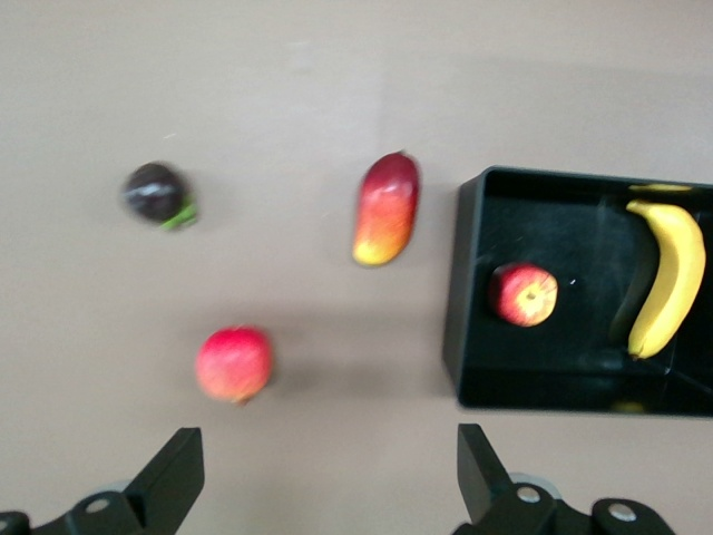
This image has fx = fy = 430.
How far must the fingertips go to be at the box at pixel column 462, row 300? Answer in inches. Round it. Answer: 12
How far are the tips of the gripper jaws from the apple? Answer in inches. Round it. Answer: 14
